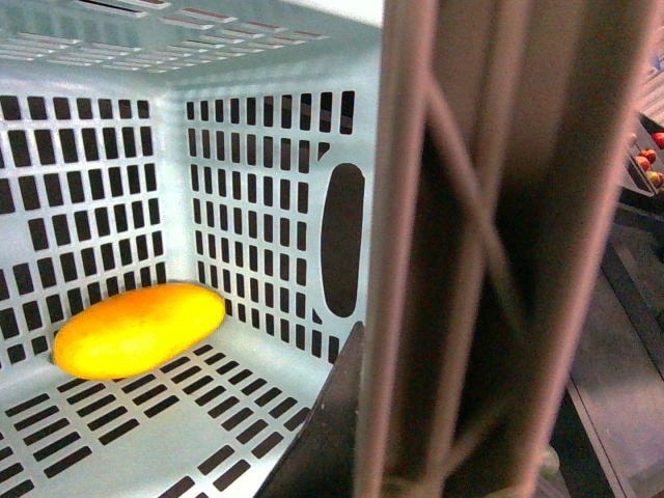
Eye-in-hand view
* **sensor-to-slotted wall at pixel (260, 208) distance (centimeters):** 29.1
* **camera range to the mango at pixel (138, 328) (centimeters):** 29.4
* **nearest pick (pixel (49, 40), pixel (176, 164)):** pixel (49, 40)
* **pixel (205, 292) distance to camera (centimeters):** 34.0
* **pixel (31, 470) depth (centimeters):** 22.7
* **camera-nearest of pixel (286, 232) and pixel (358, 129):** pixel (358, 129)
